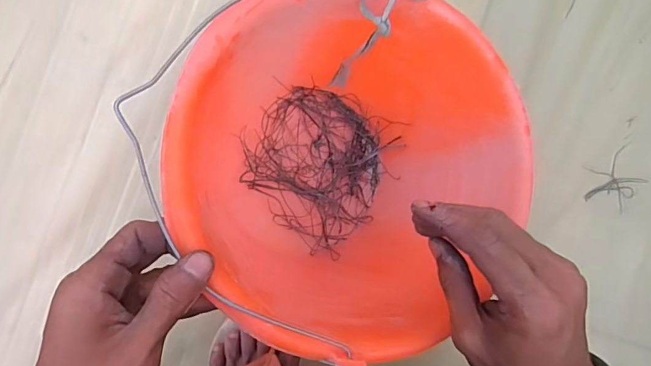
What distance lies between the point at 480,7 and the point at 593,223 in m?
0.271

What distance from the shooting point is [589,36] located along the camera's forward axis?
1.595 ft

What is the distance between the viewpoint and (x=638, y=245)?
52.2 centimetres

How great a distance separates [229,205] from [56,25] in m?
0.245

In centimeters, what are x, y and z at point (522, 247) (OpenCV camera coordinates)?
(9.9, 3.3, 22.9)

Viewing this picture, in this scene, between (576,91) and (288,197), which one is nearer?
(288,197)

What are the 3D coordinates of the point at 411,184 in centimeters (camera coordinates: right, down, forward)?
(7.8, 0.2, 41.1)

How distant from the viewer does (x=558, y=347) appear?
0.218 meters

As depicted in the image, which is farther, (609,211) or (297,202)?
(609,211)

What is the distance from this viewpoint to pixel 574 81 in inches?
19.41

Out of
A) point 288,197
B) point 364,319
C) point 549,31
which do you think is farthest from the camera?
point 549,31

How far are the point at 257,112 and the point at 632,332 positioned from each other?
1.619ft

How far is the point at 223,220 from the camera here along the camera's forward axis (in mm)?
394

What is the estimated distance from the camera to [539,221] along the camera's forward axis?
0.499 metres

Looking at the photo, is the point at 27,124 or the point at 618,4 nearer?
the point at 27,124

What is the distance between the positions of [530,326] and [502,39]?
1.157 ft

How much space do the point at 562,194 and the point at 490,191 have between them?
0.696 feet

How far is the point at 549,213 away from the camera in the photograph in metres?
0.500

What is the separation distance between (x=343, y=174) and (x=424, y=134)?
0.085 metres

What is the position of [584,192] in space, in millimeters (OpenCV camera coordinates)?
(286, 10, 503)

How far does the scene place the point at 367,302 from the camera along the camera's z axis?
0.330m

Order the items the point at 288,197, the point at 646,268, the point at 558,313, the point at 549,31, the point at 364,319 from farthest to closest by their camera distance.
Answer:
the point at 646,268, the point at 549,31, the point at 288,197, the point at 364,319, the point at 558,313

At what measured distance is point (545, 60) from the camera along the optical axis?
481 millimetres
